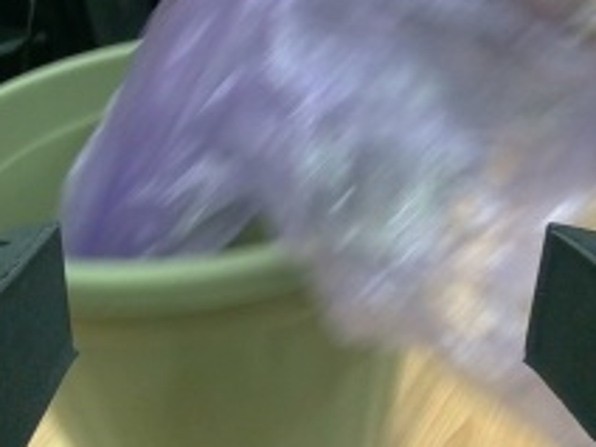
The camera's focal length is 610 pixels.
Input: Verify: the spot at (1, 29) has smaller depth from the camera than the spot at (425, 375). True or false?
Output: false
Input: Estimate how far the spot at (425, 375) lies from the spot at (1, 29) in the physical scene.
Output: 2.047 metres
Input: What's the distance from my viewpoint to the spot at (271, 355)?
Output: 0.195 metres
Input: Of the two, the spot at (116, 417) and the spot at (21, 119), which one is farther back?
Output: the spot at (21, 119)
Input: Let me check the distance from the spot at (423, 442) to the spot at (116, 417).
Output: 0.196 metres
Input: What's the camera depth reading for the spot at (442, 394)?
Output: 0.372 metres
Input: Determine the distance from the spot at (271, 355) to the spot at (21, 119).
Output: 0.179 metres
